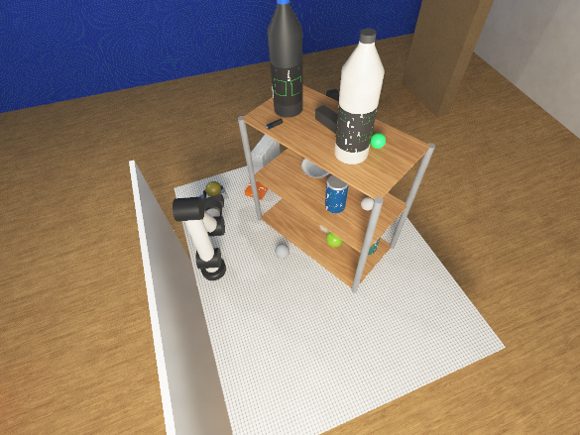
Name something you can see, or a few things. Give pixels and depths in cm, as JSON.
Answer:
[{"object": "bottle", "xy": [358, 100], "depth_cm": 71.7}, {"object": "can", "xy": [335, 194], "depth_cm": 101.3}, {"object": "block", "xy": [326, 117], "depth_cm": 93.2}]

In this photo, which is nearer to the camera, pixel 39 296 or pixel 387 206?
pixel 387 206

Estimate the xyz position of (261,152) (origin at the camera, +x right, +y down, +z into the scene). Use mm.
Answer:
(-118, -268, 1374)

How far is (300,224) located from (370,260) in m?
0.307

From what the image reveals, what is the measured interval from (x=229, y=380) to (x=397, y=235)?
0.746 metres

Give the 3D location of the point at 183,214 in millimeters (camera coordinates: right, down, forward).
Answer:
(-307, -9, 971)

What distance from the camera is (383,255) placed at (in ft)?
4.214

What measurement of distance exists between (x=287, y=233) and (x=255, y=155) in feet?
1.124

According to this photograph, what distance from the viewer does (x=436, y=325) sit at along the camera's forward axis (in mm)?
1132

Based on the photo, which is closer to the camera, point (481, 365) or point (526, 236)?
point (481, 365)

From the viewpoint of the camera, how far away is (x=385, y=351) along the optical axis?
1.091 meters

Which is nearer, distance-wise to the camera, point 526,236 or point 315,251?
point 315,251

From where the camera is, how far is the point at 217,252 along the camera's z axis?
46.57 inches

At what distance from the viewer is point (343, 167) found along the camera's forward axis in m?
0.863

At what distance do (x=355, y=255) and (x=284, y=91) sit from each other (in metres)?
0.665

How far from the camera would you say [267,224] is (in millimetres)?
1396

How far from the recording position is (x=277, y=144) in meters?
1.452

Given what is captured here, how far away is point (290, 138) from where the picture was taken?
3.075 feet
